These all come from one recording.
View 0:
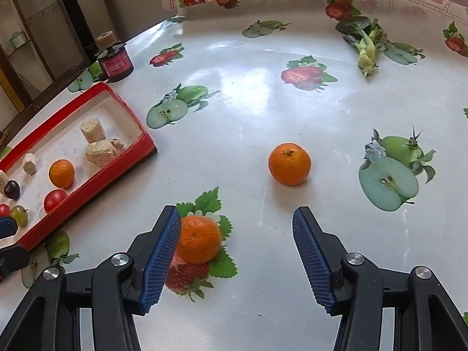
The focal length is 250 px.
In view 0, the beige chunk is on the left.
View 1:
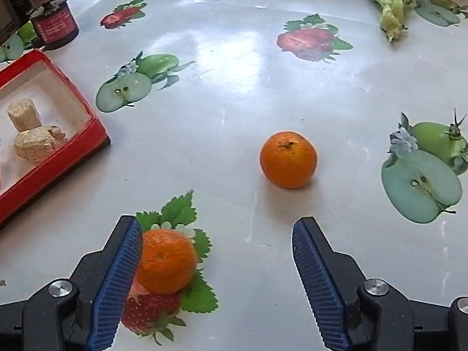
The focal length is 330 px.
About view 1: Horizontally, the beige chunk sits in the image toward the left.
